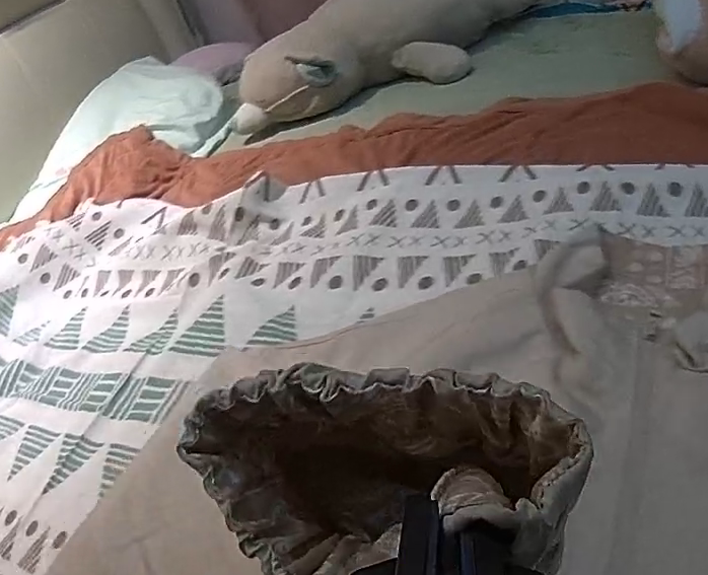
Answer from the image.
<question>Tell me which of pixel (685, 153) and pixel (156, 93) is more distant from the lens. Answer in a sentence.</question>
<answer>Pixel (156, 93) is the more distant one.</answer>
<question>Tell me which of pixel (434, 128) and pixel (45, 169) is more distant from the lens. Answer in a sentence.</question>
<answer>Pixel (45, 169) is the more distant one.</answer>
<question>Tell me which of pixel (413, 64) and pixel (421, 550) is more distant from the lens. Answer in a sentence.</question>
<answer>Pixel (413, 64) is the more distant one.</answer>
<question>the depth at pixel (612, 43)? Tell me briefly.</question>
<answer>37.0 inches, roughly.</answer>
